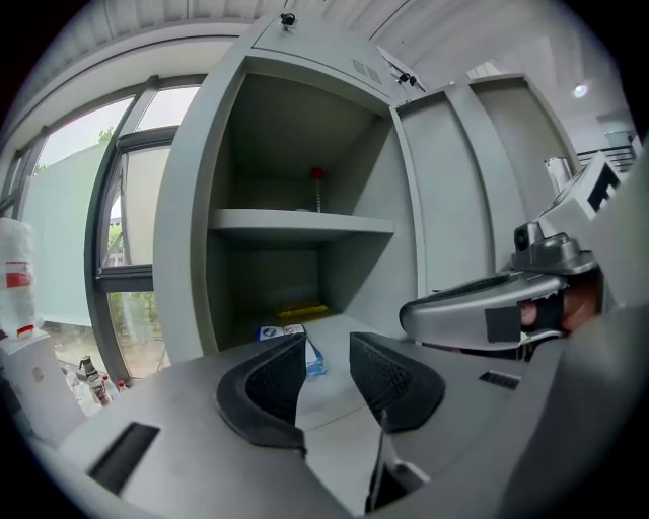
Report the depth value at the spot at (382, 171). Around 25.7 cm
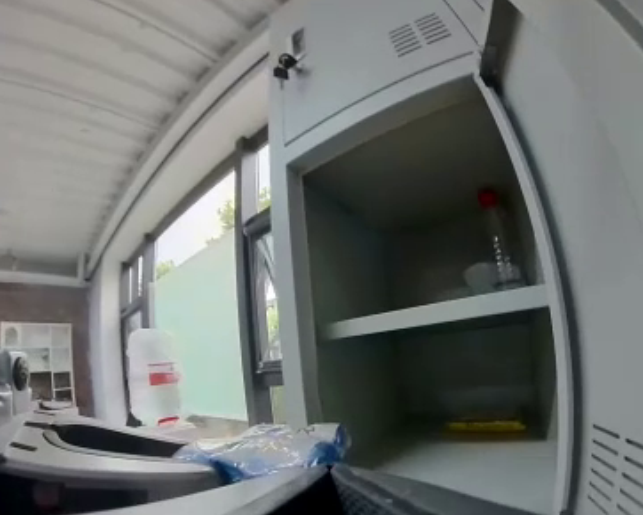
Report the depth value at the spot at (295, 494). Around 6.1 cm
